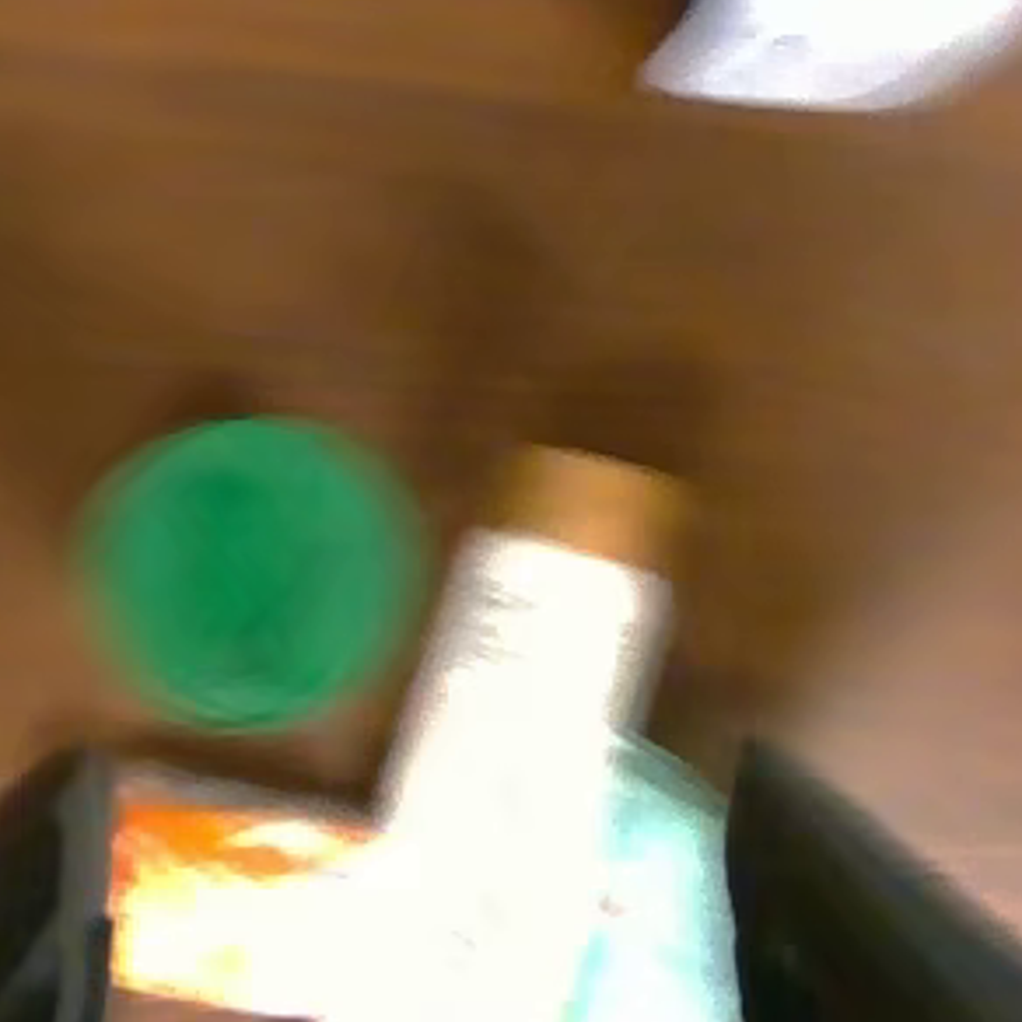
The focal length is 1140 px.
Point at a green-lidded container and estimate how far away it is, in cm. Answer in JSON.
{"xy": [253, 533], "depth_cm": 24.0}
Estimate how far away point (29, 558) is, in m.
0.307
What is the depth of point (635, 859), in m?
0.314
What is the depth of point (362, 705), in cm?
33.3
